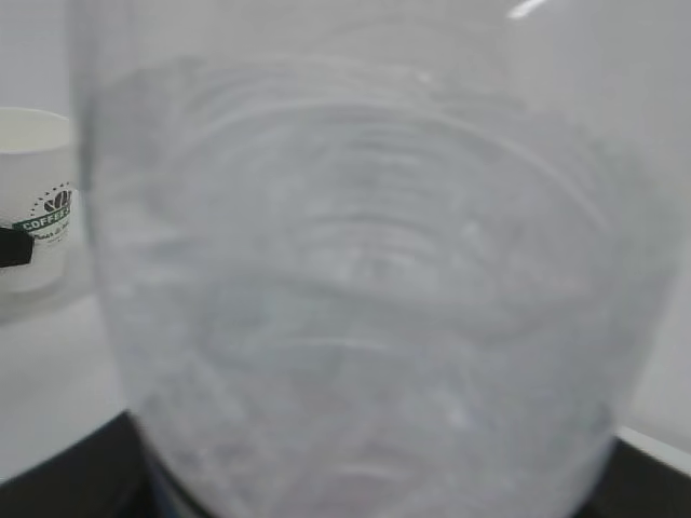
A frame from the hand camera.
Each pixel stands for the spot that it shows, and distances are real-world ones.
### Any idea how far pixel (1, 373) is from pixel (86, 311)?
78mm

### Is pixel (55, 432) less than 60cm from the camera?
Yep

